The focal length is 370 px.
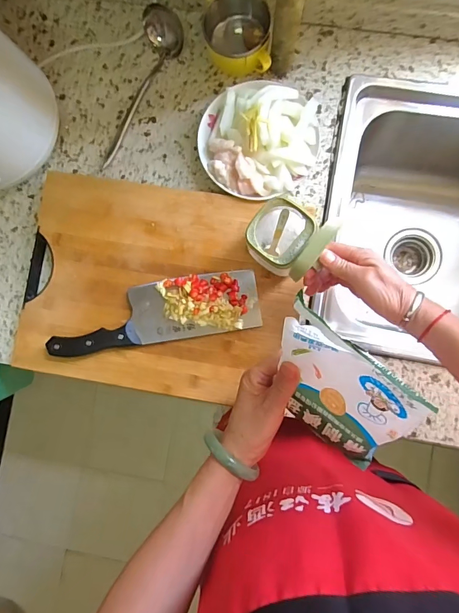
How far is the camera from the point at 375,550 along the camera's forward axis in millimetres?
269

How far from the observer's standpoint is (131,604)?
31.5 cm

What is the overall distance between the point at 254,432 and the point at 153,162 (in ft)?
1.398

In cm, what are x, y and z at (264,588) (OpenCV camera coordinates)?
(2.4, 19.4, 25.4)

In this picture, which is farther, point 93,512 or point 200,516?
point 93,512

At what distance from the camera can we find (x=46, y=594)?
4.238 ft

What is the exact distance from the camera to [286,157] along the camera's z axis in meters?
0.515

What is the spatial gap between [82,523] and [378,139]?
1487 millimetres

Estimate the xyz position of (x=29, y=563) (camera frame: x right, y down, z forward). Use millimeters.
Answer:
(-705, 903, 1306)

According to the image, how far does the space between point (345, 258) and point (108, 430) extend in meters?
1.196

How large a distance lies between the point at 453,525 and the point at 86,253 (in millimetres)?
547

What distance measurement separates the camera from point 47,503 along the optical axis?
4.333ft

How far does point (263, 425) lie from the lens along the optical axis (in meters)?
0.342

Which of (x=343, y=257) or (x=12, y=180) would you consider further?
(x=12, y=180)

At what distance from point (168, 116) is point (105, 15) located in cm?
19.2

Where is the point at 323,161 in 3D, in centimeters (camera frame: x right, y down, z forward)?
(13.9, -21.4, 54.6)

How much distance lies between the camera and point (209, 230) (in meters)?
0.525

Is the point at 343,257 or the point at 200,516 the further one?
the point at 343,257

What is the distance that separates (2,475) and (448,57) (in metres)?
1.658

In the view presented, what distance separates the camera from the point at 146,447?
1.341 metres

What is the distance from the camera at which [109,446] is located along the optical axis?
1.341 metres

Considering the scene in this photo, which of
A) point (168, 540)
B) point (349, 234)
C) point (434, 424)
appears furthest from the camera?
point (349, 234)

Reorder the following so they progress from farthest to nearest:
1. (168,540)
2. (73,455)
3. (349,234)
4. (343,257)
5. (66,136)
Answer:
(73,455), (349,234), (66,136), (343,257), (168,540)
